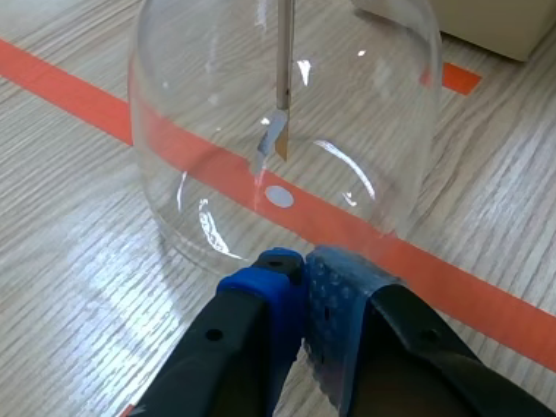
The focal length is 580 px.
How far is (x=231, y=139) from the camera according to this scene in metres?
0.153

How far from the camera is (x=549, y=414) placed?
0.084 meters

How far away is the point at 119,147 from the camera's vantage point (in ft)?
0.771

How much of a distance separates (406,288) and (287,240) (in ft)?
0.220

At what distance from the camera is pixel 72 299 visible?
185mm

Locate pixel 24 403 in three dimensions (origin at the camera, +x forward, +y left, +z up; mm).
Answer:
(160, 74, -56)

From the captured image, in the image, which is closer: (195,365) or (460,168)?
(195,365)

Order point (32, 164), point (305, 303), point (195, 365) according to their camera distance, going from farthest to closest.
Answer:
point (32, 164) > point (305, 303) > point (195, 365)

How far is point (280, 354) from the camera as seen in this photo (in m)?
0.130

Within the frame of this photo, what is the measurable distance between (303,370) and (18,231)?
0.370 feet

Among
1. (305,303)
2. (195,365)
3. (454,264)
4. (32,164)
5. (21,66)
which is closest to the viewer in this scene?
(195,365)

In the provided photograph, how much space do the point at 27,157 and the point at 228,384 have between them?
6.75 inches

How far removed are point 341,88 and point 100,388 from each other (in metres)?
0.109

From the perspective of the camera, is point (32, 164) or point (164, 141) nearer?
point (164, 141)

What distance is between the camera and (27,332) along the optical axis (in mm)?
175

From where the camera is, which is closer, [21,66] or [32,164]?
[32,164]

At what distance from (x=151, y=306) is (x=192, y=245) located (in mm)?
24

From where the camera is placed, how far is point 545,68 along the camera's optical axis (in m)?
0.287

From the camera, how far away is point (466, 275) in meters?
0.199

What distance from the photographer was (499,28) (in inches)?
11.01

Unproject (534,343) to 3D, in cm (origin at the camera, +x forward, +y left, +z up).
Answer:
(18.2, -8.1, -4.3)

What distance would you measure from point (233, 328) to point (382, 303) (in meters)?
0.030

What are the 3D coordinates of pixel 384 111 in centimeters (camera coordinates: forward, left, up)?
(16.3, -2.9, 2.7)
